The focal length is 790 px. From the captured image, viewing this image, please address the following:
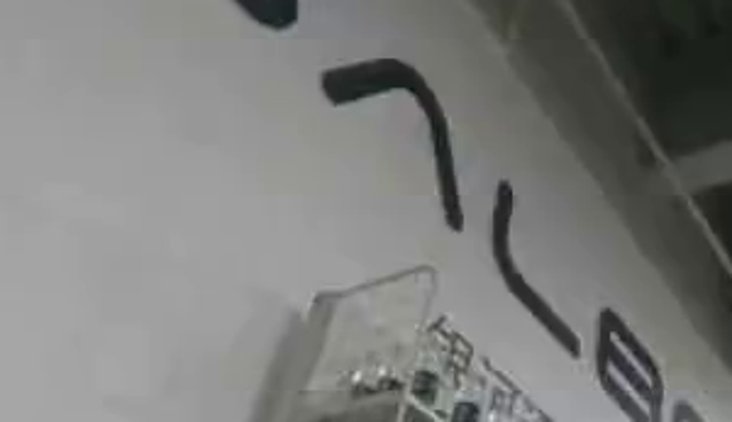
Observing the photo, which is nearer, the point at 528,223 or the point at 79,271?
the point at 79,271

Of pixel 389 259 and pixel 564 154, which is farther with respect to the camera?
pixel 564 154

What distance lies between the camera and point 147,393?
0.67m

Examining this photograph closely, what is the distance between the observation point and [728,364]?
1.67m

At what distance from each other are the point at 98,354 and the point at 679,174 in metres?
1.34

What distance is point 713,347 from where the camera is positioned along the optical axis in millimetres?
1633

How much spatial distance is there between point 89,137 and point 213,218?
5.00 inches

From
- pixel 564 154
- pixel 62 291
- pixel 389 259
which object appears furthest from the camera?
pixel 564 154

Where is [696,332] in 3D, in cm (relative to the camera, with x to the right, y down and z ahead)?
(70.4, 25.7, 158.5)

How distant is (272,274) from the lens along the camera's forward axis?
812 millimetres

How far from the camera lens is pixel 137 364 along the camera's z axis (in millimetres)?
676

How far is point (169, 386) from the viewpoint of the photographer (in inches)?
27.09

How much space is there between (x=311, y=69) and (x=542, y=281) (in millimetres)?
494

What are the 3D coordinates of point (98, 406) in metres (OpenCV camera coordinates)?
(-0.201, 0.151, 0.640)

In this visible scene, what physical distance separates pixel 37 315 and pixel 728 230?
1594 millimetres

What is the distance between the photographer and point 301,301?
0.83 metres

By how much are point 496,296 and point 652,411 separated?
1.541 feet

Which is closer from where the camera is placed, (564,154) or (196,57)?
(196,57)

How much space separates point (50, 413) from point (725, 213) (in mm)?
1608

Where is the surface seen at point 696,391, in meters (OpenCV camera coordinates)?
(0.672, 0.365, 1.503)

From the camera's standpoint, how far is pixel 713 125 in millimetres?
1596

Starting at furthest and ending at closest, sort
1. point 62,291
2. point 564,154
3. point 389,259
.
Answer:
point 564,154 → point 389,259 → point 62,291

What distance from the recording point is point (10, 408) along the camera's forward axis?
0.59 meters
